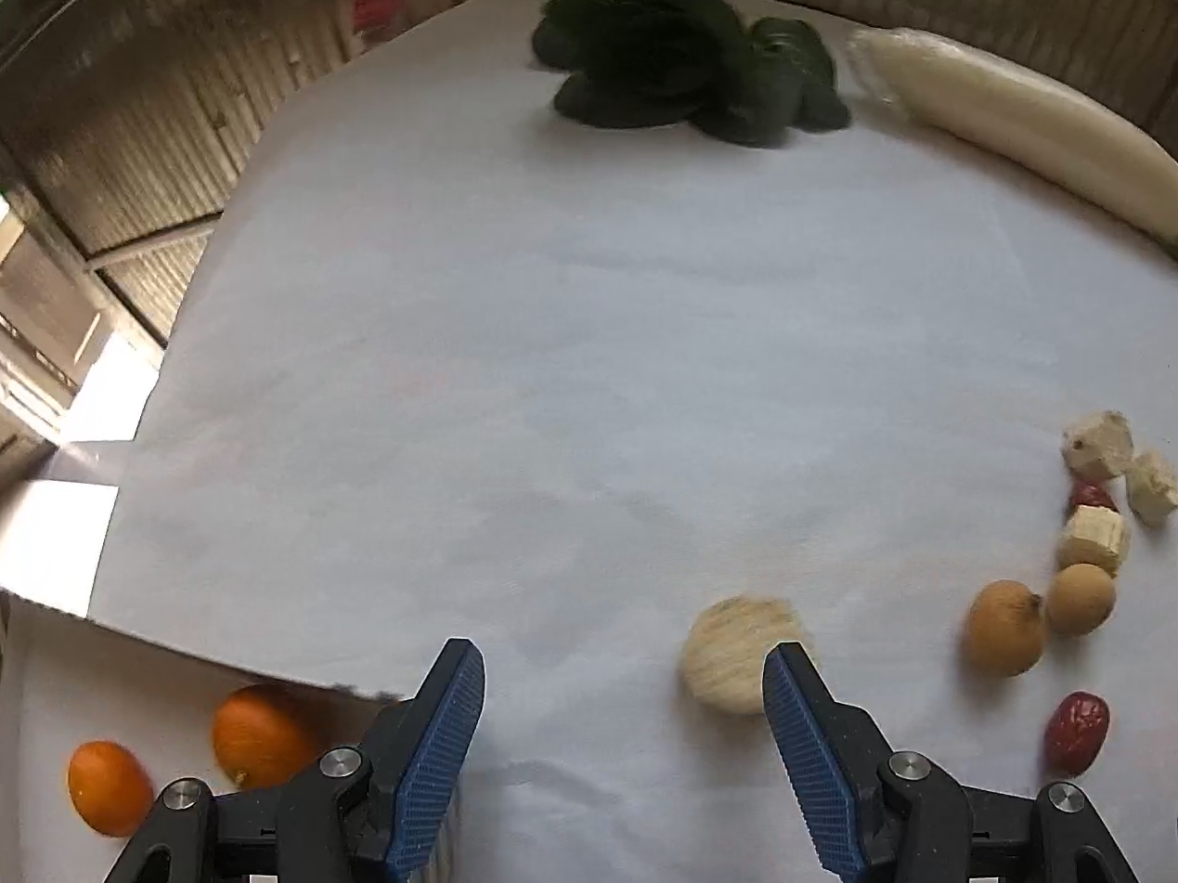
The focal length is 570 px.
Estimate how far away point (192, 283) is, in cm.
22.2
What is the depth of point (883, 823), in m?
0.067
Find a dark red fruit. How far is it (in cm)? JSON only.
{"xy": [1080, 721], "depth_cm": 12.6}
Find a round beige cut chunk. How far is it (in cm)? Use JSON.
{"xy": [729, 642], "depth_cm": 13.8}
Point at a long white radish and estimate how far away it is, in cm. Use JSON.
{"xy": [971, 93], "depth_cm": 20.9}
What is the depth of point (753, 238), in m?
0.208
